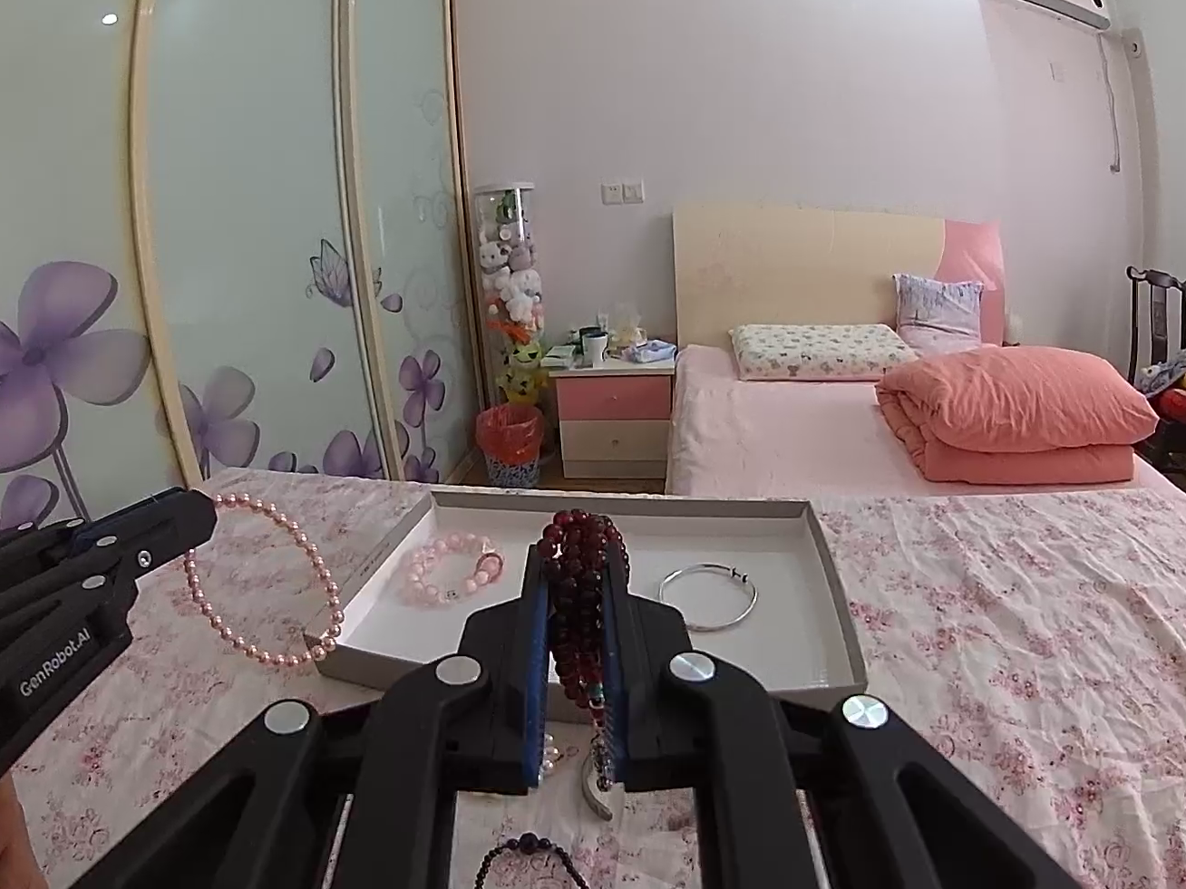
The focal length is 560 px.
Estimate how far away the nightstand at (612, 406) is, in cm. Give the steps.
True span ≈ 46.8 cm
Endpoints: (612, 359), (612, 478)
Span in pixels = 478 − 359 = 119 px
Depth = focal length × true span / span in pixels = 560 × 46.8 / 119 = 220.2 cm
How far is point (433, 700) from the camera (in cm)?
6.6
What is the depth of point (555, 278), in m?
2.358
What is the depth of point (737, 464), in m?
1.266
